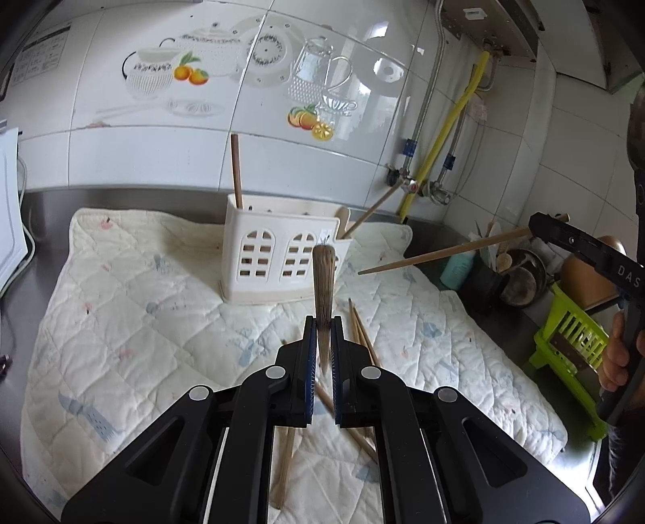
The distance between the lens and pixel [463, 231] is 671 mm.
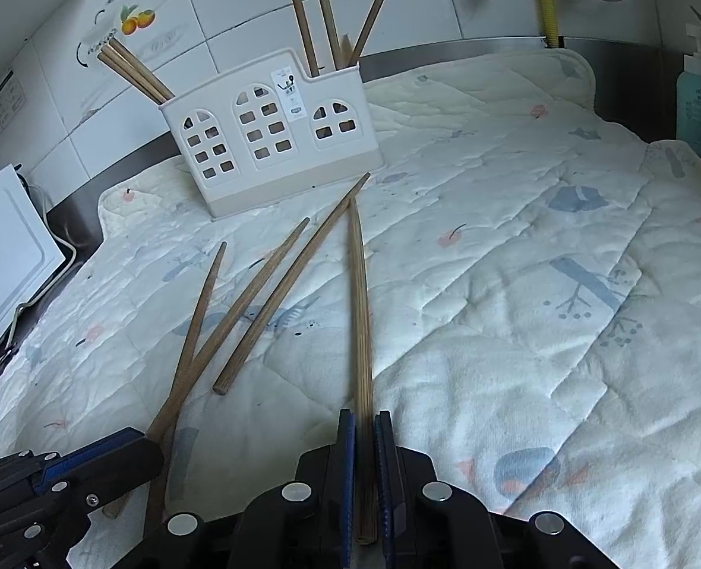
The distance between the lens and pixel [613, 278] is 143 mm.
